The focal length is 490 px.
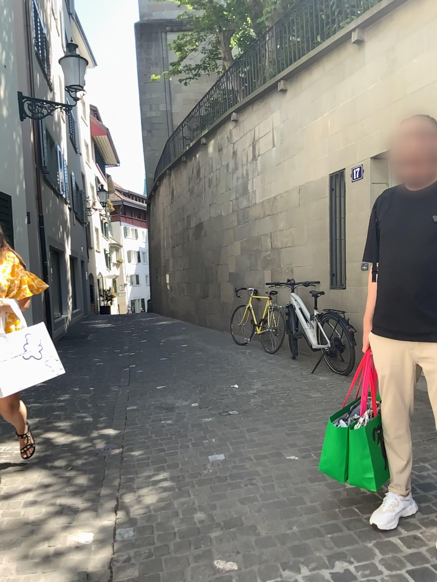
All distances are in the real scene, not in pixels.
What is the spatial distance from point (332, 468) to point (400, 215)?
1.24 m

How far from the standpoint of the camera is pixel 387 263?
2129 millimetres

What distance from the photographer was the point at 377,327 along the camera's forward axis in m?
2.23

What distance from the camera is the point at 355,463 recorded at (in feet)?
7.61

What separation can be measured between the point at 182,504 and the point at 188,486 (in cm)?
23

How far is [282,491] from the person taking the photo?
2768mm

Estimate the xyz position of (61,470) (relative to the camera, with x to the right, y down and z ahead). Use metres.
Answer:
(-1.06, 1.22, 3.28)

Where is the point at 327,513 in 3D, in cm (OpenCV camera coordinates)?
(55, 113, 247)

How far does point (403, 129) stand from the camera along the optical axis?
205cm

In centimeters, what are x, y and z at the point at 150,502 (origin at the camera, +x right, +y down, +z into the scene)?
(-39, 120, 276)

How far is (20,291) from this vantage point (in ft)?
10.2

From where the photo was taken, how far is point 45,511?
8.84 feet

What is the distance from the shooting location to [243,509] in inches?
102

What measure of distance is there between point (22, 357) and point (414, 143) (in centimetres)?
243

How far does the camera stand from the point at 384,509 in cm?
224

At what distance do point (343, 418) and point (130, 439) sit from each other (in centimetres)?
204

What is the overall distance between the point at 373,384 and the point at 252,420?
1.85 metres
